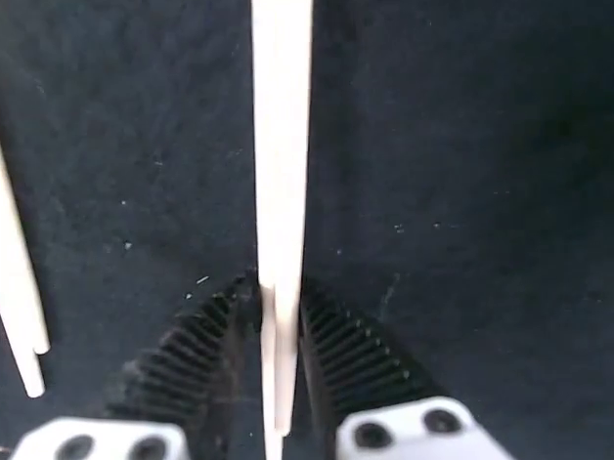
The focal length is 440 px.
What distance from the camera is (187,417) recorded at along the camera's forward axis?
0.273 ft

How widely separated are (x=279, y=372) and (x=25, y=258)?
0.08 metres

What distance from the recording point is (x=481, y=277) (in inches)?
5.44

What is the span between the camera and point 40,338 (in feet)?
0.46

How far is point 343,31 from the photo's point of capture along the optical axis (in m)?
0.11

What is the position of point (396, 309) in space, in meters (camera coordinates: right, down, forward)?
(0.029, 0.025, 0.143)

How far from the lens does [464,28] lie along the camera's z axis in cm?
10.8

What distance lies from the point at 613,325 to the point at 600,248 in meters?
0.03

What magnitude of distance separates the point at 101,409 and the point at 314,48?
92mm

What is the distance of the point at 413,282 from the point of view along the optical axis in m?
0.14

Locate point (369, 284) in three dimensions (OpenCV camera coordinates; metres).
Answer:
(0.019, 0.017, 0.138)

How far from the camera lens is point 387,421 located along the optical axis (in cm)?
7.8

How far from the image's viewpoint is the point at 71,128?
114 millimetres

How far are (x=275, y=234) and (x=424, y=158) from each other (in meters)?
0.05

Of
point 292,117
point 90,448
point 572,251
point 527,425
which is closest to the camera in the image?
point 90,448

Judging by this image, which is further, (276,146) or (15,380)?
(15,380)

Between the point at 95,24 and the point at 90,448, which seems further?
the point at 95,24

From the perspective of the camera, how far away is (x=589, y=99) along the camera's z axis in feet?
0.38

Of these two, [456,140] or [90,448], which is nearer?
[90,448]

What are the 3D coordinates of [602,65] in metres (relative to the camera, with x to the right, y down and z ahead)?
(0.075, -0.041, 0.112)

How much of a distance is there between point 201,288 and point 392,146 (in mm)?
71

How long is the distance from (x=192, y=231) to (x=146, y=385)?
5.0 centimetres

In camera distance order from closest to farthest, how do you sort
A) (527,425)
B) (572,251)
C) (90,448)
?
1. (90,448)
2. (572,251)
3. (527,425)
